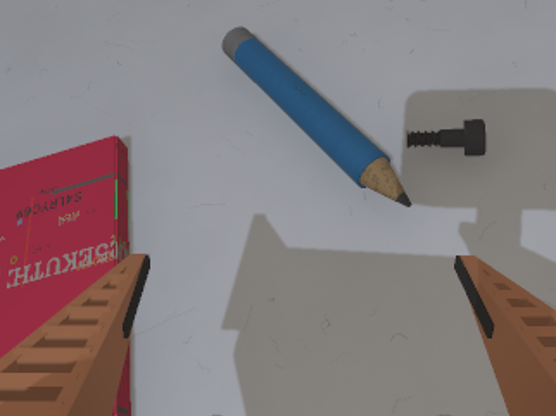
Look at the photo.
Along the approach direction, how far is the marker past the fingertips (metres)? Answer: 0.108 metres from the fingertips.
Along the approach direction, how far is the surface at column 410, row 99 past the fingertips (metres)? Answer: 0.124 metres from the fingertips.
Along the approach direction, how far is the bolt past the fingertips (metres)? Answer: 0.089 metres from the fingertips.
Along the approach direction, how far is the surface at column 401, row 19 past the fingertips (metres)? Answer: 0.170 metres from the fingertips.
